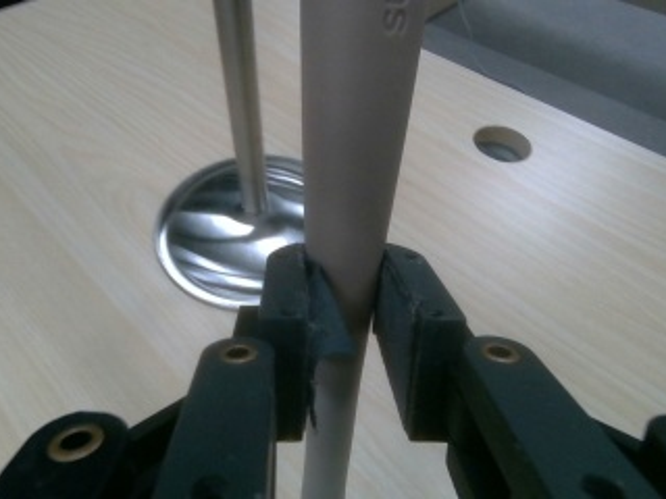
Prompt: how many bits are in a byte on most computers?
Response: eight

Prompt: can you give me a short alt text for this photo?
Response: robot gripper with a tan handle above a wood-look table

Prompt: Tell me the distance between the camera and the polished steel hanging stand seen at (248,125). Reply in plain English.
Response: Roughly 26.1 cm.

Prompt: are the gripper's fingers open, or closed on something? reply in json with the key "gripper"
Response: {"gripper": "closed"}

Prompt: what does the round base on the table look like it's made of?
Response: shiny metal, probably steel

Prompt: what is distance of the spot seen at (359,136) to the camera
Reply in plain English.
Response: Approximately 7.3 cm.

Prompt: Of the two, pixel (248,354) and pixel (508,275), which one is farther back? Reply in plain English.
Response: The farther one is pixel (508,275).

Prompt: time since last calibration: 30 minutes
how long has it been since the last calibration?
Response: 30 minutes

